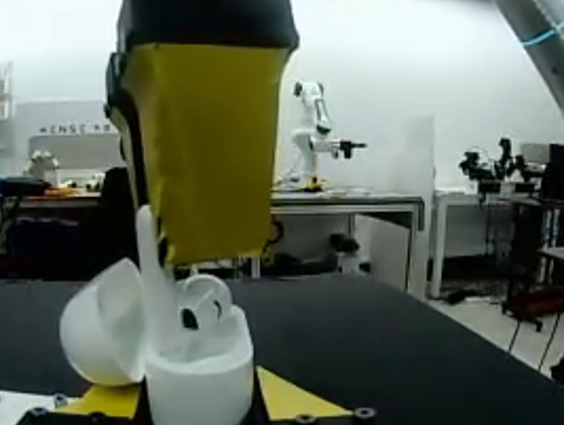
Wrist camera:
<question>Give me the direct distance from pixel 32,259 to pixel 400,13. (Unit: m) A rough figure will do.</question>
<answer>3.3</answer>
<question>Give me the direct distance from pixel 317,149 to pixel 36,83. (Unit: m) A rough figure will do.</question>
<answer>2.1</answer>
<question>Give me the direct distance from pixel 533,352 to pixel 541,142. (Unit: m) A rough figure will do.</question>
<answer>2.4</answer>
